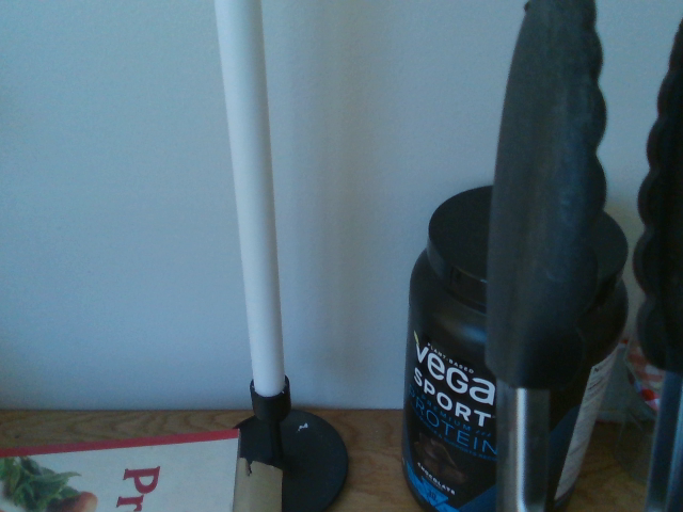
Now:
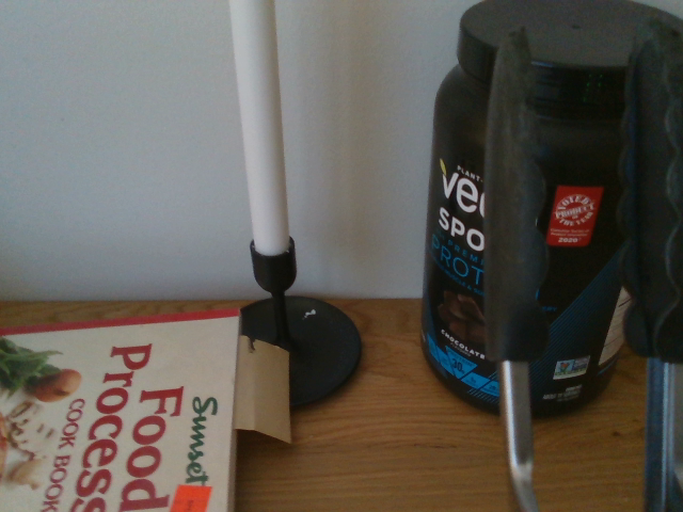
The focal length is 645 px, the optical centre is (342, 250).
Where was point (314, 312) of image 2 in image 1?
[306, 425]
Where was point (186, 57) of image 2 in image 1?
[196, 221]
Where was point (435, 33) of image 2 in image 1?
[412, 207]
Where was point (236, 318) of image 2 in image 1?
[235, 440]
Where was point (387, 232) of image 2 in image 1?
[373, 356]
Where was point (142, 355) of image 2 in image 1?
[151, 478]
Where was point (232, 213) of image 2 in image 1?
[233, 340]
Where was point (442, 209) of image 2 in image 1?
[416, 369]
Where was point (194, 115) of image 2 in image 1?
[202, 265]
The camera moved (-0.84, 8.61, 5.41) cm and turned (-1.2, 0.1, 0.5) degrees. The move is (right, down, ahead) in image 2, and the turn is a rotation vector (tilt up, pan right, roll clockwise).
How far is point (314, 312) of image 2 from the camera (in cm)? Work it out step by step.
In image 1: (306, 425)
Lens distortion: small
With the camera's turn undone = (306, 425) rotated by (1.2, -0.1, -0.5) degrees = (307, 411)
Disparity in y = 411 - 312 = 99 px
Pixels from centre = 411 - 250 = 161 px
Depth = (focal length * move down - pixels from centre * move ahead) / disparity = (645 * 8.61 - 161 * 5.41) / 99 = (5553.45 - 871.01) / 99 = 4682.44 / 99 = 47.3 cm
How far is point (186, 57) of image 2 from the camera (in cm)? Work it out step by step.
In image 1: (196, 221)
Lens distortion: small
With the camera's turn undone = (196, 221) rotated by (1.2, -0.1, -0.5) degrees = (194, 209)
Disparity in y = 209 - 57 = 152 px
Pixels from centre = 209 - 250 = -41 px
Depth = (focal length * move down - pixels from centre * move ahead) / disparity = (645 * 8.61 - (-41) * 5.41) / 152 = (5553.45 - (-221.81)) / 152 = 5775.26 / 152 = 38.0 cm
